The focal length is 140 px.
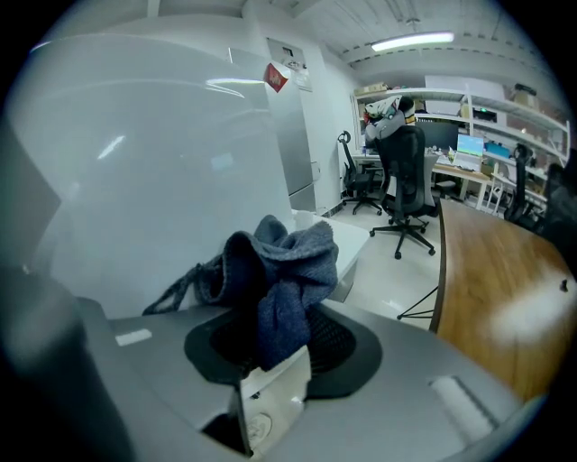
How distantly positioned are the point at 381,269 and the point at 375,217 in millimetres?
908

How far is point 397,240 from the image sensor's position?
1185mm

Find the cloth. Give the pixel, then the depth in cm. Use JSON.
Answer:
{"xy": [280, 266], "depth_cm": 8.5}

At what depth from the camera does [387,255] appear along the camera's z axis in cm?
106.9

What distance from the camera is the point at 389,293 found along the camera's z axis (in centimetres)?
78.1

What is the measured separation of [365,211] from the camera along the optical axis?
70.42 inches

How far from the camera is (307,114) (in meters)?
1.14

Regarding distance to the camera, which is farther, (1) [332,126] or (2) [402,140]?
(1) [332,126]

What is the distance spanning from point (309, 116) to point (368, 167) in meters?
1.29

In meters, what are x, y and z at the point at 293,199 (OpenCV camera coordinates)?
(0.038, -0.186, 0.853)

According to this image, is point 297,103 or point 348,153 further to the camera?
point 348,153

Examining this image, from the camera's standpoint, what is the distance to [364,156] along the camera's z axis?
1.84 m

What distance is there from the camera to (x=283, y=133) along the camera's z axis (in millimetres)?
674

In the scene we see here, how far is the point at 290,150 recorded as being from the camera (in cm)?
75.0

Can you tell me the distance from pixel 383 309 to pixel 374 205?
1.48 m

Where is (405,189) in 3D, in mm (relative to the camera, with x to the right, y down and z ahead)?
(903, -300, 828)

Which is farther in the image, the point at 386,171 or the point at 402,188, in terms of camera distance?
the point at 386,171

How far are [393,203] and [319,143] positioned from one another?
997mm
